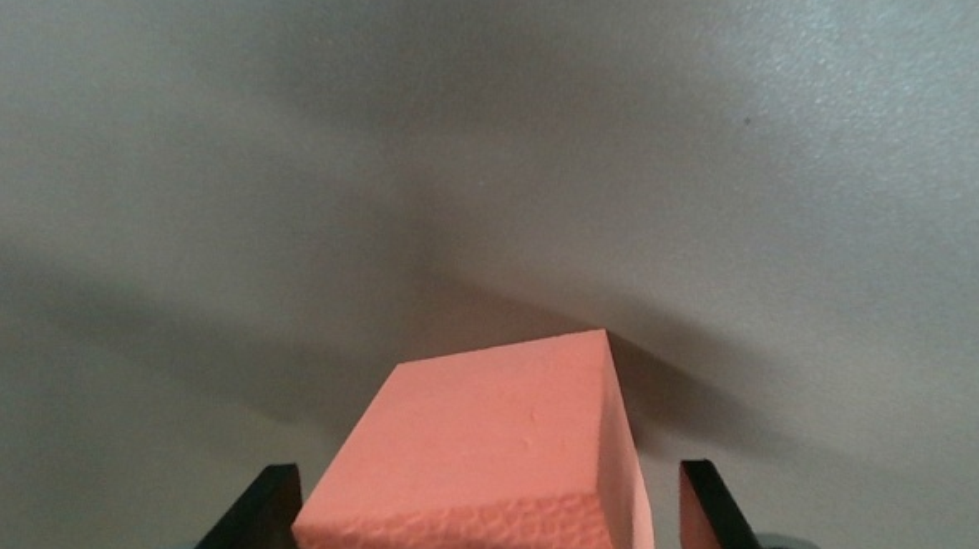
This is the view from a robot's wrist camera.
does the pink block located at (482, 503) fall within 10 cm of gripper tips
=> yes
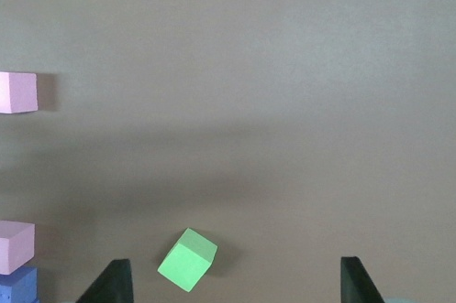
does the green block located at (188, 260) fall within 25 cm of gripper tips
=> no
